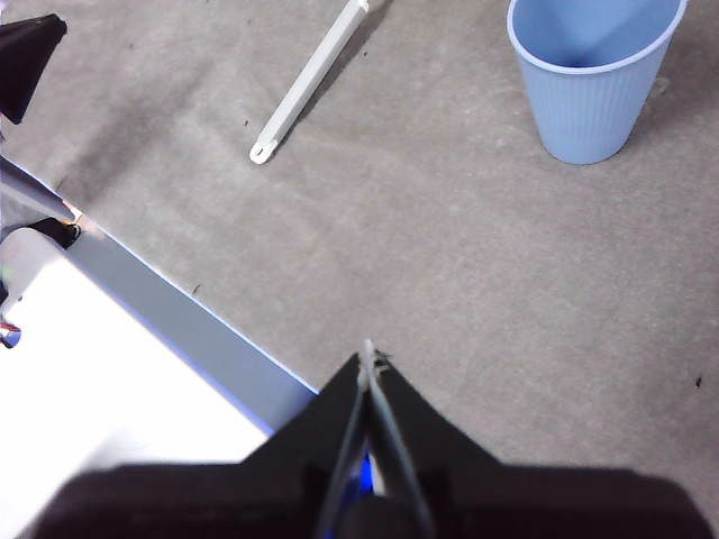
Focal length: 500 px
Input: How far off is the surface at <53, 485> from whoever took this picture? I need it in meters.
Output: The surface at <53, 485> sits about 0.395 meters away.
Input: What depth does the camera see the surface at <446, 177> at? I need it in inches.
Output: Maybe 14.6 inches.
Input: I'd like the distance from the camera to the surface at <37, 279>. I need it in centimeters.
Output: Estimated at 48.7 centimeters.
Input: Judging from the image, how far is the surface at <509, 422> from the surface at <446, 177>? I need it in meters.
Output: Roughly 0.175 meters in a straight line.
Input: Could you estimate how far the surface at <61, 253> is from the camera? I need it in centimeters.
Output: About 48.9 centimeters from the camera.
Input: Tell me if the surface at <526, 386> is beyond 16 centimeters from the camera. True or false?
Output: True.
